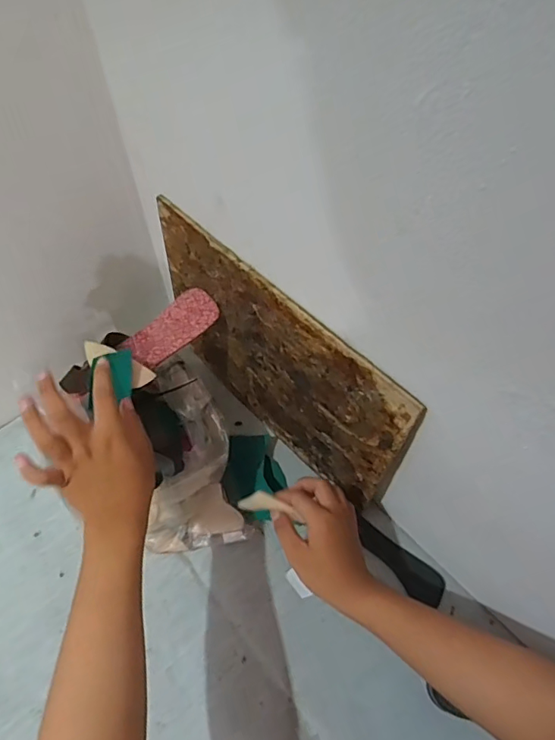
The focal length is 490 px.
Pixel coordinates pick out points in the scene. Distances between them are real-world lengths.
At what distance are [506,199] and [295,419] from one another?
39.0cm

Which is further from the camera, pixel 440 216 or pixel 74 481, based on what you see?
pixel 74 481

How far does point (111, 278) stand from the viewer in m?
0.668

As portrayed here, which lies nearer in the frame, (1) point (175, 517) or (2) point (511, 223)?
(2) point (511, 223)

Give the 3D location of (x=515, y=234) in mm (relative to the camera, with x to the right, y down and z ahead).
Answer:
(121, -69, 256)

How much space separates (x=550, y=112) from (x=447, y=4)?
0.211ft

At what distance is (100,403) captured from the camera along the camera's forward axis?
42.5cm

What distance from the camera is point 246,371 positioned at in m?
0.633

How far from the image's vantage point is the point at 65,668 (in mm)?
337

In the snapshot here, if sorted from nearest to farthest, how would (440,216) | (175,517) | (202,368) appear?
(440,216) < (175,517) < (202,368)

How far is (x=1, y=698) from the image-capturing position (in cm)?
52.0

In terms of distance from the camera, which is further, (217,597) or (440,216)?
(217,597)

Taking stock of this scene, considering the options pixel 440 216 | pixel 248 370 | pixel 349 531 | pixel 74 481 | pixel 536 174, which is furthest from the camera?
pixel 248 370

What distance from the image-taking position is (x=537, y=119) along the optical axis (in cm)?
21.5

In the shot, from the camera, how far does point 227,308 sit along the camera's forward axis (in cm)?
57.3

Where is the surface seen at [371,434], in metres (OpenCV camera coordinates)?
(0.091, 0.064, 0.488)

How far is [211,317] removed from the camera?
57.9 centimetres

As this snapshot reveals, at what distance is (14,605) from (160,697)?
0.202m

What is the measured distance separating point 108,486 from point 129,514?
0.098 feet

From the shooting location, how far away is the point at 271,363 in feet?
1.859

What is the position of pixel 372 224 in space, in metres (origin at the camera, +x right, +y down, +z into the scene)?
(0.063, -0.096, 0.329)

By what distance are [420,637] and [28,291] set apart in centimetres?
58.7

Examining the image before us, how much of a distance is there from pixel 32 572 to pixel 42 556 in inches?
0.78
